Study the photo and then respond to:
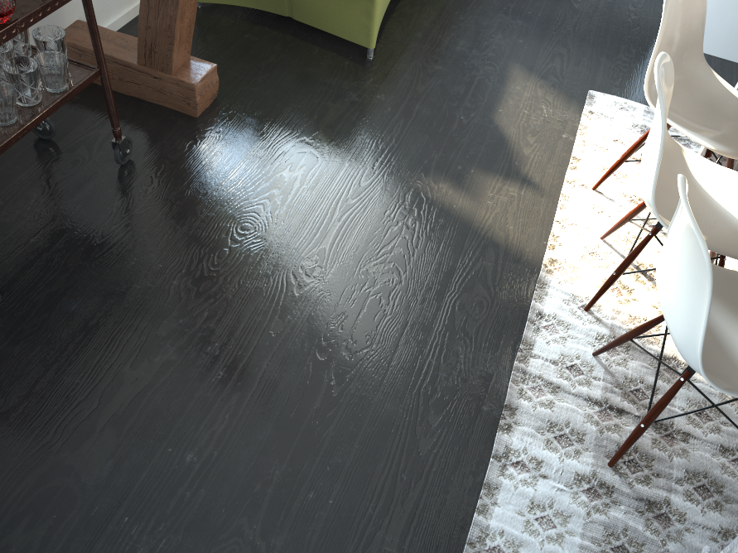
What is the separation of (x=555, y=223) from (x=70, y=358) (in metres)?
1.71

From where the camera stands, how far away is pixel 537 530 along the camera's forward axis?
6.17 feet

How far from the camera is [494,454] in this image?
2.01 metres

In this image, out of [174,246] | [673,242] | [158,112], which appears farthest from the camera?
[158,112]

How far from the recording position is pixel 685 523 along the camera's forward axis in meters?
1.95

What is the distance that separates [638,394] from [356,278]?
3.10 ft

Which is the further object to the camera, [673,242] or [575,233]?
[575,233]

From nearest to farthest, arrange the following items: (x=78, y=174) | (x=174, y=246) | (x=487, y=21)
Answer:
(x=174, y=246) < (x=78, y=174) < (x=487, y=21)

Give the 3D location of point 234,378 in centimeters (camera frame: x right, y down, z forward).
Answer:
(-38, 29, 208)

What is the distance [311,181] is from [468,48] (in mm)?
1326

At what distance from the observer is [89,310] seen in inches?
85.7

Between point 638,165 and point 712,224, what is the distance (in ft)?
2.95

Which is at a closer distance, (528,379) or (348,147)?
(528,379)

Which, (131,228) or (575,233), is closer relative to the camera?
(131,228)

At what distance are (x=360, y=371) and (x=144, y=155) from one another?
120cm

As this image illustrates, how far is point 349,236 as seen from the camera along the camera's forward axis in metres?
2.54

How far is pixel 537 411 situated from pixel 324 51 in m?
1.99

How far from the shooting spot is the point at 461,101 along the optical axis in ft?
10.5

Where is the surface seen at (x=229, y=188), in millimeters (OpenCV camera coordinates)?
(-499, -315, 2623)

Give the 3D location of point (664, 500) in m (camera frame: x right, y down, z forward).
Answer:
(0.80, 0.60, 1.98)

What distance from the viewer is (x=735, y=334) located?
190 cm

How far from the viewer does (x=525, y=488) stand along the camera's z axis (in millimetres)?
1959

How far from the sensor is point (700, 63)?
9.01 feet
